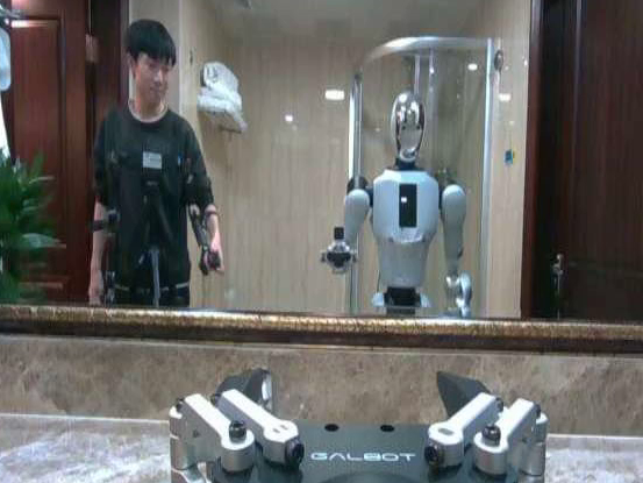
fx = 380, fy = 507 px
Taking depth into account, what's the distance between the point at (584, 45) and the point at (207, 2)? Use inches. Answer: roughly 84.1 inches
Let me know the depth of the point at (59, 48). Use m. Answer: roughly 1.972 metres
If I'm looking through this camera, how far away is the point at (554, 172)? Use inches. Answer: roughly 48.6 inches
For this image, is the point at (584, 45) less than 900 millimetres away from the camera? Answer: nope
